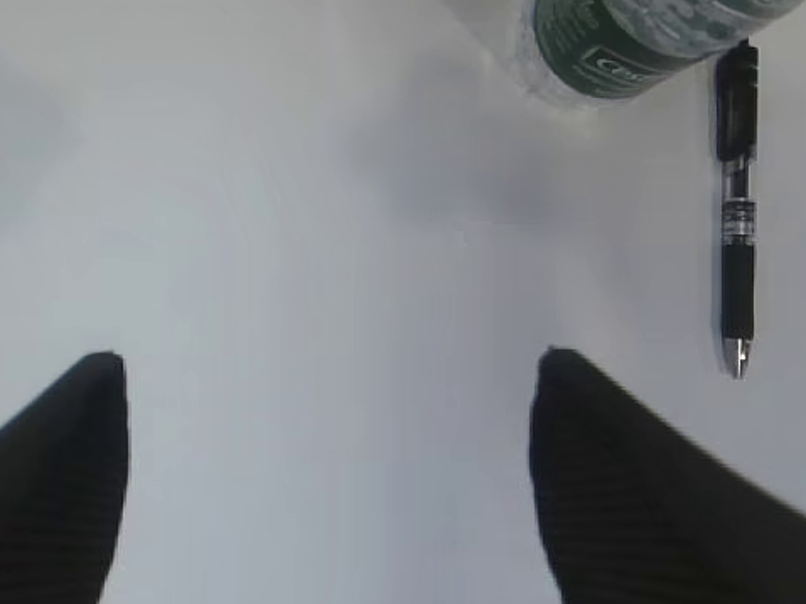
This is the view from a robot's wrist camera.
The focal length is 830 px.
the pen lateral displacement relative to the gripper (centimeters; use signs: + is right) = 17.5
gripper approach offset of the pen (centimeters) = 24.9
